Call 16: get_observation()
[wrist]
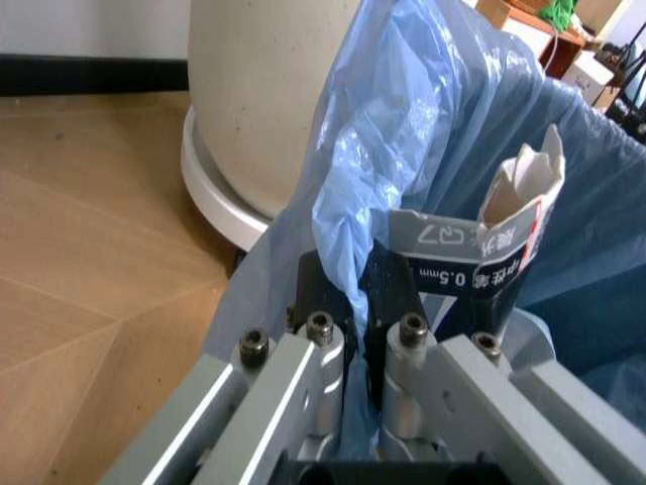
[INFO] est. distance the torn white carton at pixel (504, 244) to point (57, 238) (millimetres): 610
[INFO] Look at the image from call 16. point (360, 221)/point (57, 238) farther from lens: point (57, 238)
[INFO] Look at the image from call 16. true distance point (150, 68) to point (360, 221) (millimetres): 810
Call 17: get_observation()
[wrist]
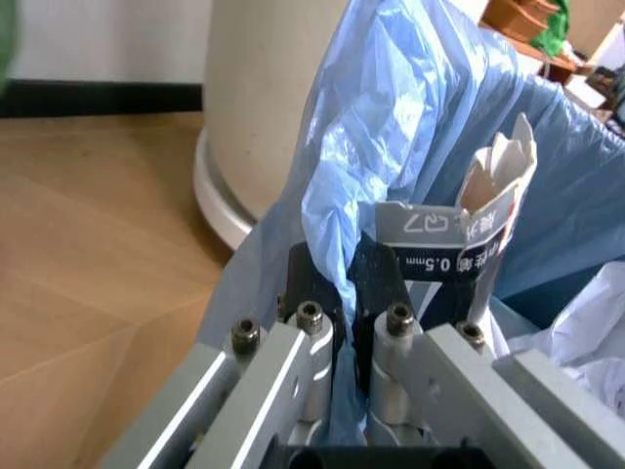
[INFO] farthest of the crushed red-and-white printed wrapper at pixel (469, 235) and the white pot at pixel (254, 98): white pot
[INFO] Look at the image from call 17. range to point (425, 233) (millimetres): 109
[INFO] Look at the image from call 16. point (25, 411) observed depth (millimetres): 373
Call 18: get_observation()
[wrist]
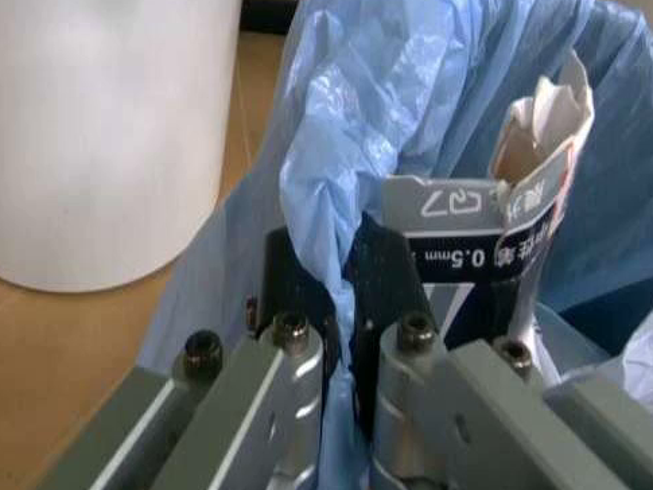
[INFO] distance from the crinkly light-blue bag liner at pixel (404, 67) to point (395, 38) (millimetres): 7
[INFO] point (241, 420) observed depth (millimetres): 71
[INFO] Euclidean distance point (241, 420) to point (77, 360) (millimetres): 423
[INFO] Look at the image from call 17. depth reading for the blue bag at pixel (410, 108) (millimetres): 125
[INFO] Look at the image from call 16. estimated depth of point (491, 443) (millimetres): 63
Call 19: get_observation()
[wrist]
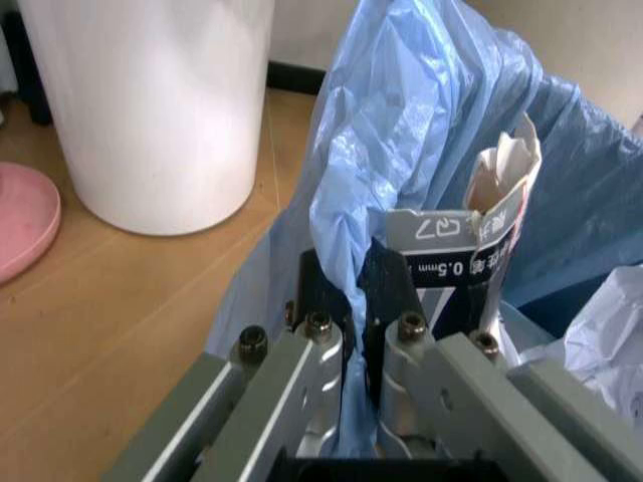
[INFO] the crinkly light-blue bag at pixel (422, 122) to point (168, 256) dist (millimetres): 494
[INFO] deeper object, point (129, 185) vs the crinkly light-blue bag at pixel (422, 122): point (129, 185)
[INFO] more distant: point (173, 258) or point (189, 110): point (173, 258)
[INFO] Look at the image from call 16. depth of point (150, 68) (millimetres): 744
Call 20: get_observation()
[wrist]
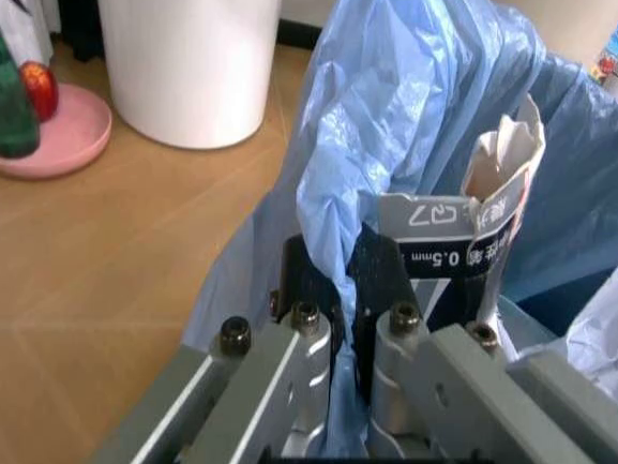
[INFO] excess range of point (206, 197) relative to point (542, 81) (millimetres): 456
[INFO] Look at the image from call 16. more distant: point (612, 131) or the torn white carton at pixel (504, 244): point (612, 131)
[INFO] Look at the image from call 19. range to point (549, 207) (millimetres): 196
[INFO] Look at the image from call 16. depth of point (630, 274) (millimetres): 190
